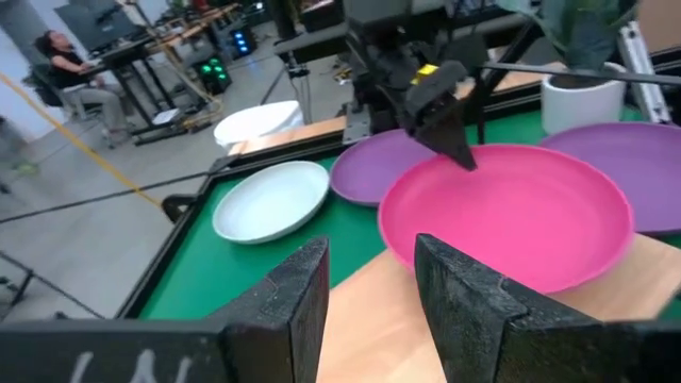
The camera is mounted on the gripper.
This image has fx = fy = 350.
Give me the range from the camera to point [63, 196]. Use inches.
Answer:
About 133.0 in from the camera.
How far is point [614, 125] from where the picture was taken? Use inches.
Answer:
It's 17.1 in away.
For this image, determine the depth of point [612, 133]. Use inches.
Answer:
17.0 in.
What depth would a depth sensor at the camera report for point [626, 240]? Use inches.
Answer:
Depth: 9.8 in.
